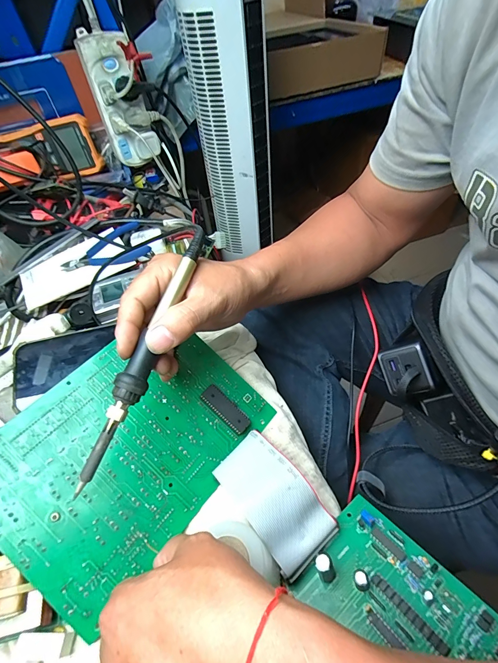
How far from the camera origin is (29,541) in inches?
9.34

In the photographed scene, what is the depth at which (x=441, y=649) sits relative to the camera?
20.0 centimetres

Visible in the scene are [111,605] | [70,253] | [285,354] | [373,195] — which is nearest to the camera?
[111,605]

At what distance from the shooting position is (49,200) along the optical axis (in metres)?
0.50

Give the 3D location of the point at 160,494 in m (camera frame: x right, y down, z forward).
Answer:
(-0.073, 0.134, 0.274)

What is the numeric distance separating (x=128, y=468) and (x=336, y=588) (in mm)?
180

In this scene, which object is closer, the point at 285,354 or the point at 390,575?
the point at 390,575

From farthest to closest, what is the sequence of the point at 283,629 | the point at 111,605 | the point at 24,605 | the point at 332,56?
1. the point at 332,56
2. the point at 24,605
3. the point at 111,605
4. the point at 283,629

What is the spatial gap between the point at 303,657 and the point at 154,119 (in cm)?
68.5

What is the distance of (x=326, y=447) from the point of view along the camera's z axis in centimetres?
38.5

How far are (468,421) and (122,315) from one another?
0.35m

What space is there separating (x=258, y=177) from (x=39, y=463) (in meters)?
0.62

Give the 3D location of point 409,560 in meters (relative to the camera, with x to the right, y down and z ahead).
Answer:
(0.114, 0.163, 0.236)

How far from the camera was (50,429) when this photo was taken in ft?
0.88

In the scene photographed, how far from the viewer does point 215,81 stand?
22.83 inches

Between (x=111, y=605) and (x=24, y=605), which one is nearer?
(x=111, y=605)

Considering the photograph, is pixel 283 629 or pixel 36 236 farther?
pixel 36 236

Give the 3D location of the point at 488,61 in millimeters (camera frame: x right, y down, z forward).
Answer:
(156, -176, 216)

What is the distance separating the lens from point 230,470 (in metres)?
0.27

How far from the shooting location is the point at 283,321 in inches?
17.00

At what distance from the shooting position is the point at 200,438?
300mm

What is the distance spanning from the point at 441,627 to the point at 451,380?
0.652 feet

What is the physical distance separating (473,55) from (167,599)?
37.4 cm
